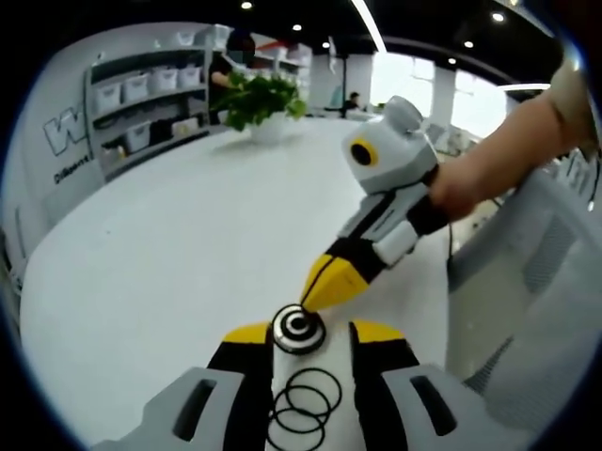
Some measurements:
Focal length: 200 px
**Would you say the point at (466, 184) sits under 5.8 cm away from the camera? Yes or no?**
No.

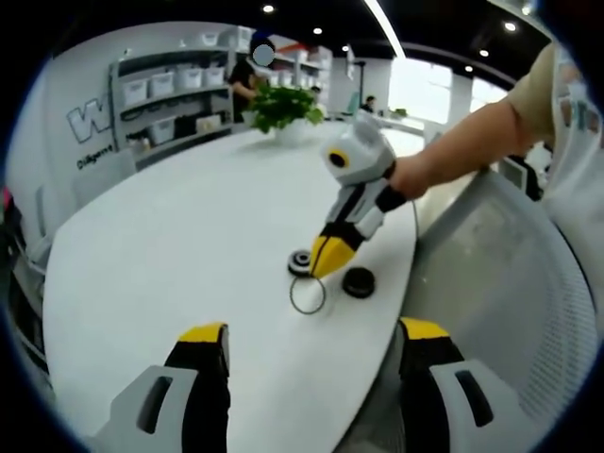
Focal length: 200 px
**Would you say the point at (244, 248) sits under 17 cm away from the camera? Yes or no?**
No.

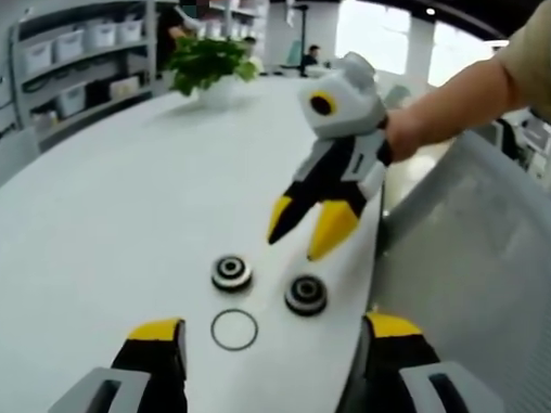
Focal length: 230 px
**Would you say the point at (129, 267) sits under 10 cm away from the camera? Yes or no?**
No.

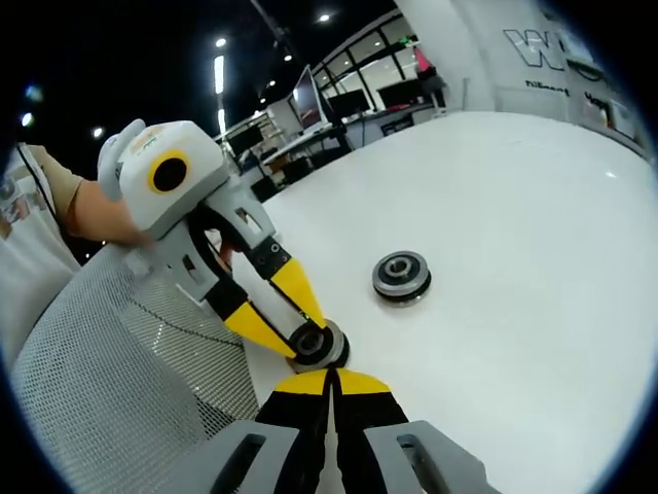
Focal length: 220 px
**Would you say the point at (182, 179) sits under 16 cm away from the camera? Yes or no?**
Yes.

